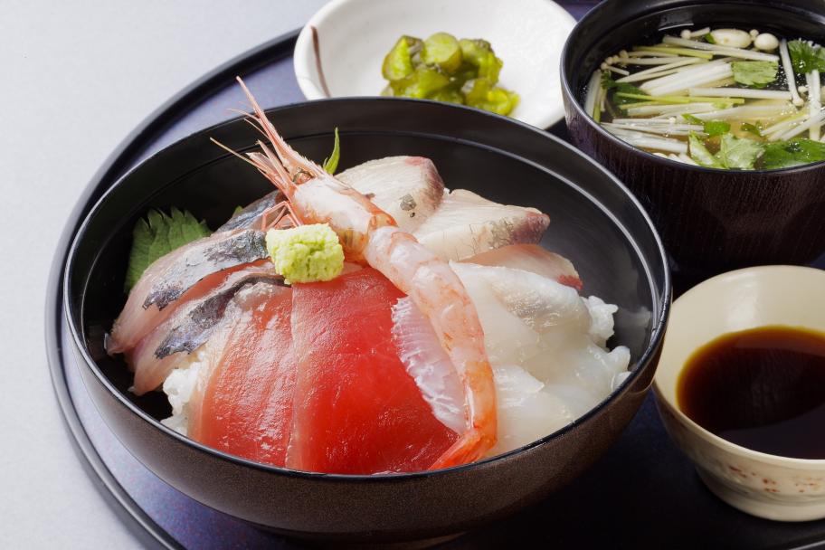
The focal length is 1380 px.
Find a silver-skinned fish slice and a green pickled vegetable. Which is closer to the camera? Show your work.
Silver-skinned fish slice: at (182, 281), depth ≈ 36.7 cm
Green pickled vegetable: at (448, 72), depth ≈ 51.3 cm
Comparison: 36.7 < 51.3
Closer to the camera: silver-skinned fish slice
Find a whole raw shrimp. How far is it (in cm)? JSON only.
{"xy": [395, 265], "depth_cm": 35.6}
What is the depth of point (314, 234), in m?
0.36
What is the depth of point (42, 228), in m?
0.49
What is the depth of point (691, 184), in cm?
39.5
